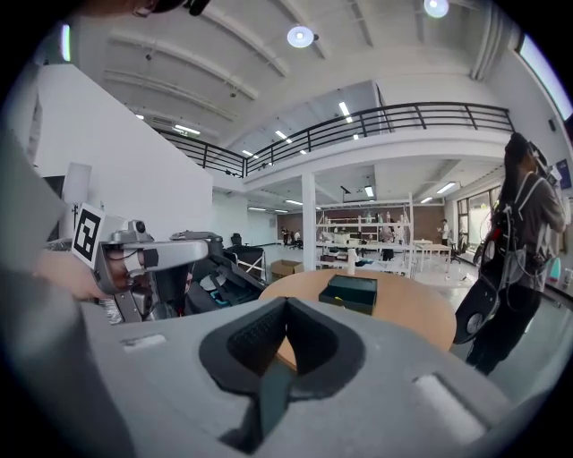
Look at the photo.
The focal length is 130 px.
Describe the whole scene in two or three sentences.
A wide-angle view from a gripper shows a large indoor workspace with white walls, a high ceiling and a railed upper level. A round wooden table with a dark open box on it stands ahead, with white shelves behind it. A person wearing gear with cables stands on the right, and some mechanical equipment with a black-and-white square marker is on the left.

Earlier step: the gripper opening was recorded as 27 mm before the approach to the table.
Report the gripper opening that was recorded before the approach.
27 mm

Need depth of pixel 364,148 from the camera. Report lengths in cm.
The camera is 218 cm from pixel 364,148.

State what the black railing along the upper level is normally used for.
It keeps people from falling off the raised level.

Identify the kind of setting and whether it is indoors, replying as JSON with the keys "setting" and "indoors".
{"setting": "large workshop or lab space", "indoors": true}

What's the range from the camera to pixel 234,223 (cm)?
Around 519 cm.

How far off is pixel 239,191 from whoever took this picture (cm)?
I'd estimate 418 cm.

